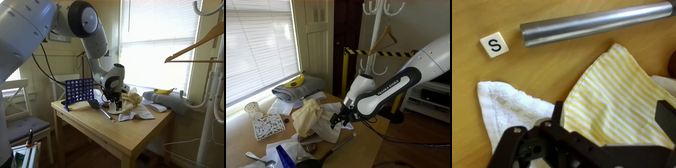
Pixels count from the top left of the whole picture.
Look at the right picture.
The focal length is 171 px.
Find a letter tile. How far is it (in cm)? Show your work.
Pixel: (494, 45)
Edges: (485, 49), (503, 39)
Size in the image = √((503 − 485)² + (49 − 39)²) = 21 px
True size ≈ 1.9 cm
Depth = focal length × true size ÷ size in the image = 171 × 1.9 ÷ 21 = 15.5 cm
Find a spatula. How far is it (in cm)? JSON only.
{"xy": [596, 23], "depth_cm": 16.2}
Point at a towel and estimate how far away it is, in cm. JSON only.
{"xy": [615, 93], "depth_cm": 22.2}
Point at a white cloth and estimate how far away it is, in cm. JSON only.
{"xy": [517, 107], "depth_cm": 18.2}
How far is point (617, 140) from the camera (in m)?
0.222
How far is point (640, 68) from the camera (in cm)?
22.2
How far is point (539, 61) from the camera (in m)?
0.184
